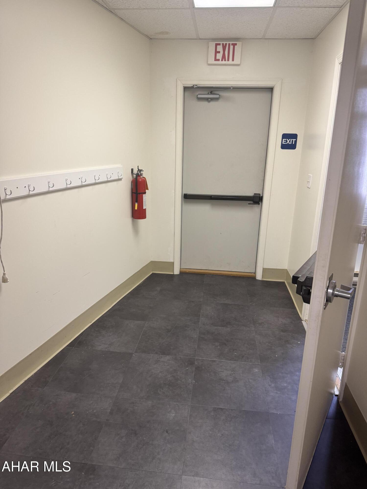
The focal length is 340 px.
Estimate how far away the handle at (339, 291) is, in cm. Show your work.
Edges: (331, 274), (324, 309)
Actual span ≈ 11.5 cm
Span in the image = sqrt((331 - 324)^2 + (309 - 274)^2) = 36 px
Distance from the camera = focal length * actual span / span in the image = 340 * 11.5 / 36 = 108.6 cm
